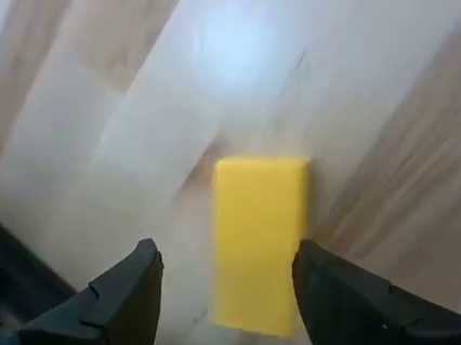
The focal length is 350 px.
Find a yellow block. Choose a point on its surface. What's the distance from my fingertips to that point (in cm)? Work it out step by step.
Where the fingertips would meet: pixel (226, 258), depth: about 11.0 cm
Yellow block: pixel (261, 183), depth: about 12.5 cm
Ahead = object depth - fingertip depth = 12.5 - 11.0 = 1.5 cm
Right of the fingertips: about 1.4 cm
Down from the fingertips: about -2.4 cm
Straight-line distance = sqrt(ahead^2 + right^2 + down^2) = sqrt(1.5^2 + 1.4^2 + (-2.4)^2) = 3.2 cm
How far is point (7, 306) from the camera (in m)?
0.196
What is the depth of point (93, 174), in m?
0.170
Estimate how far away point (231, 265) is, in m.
0.134
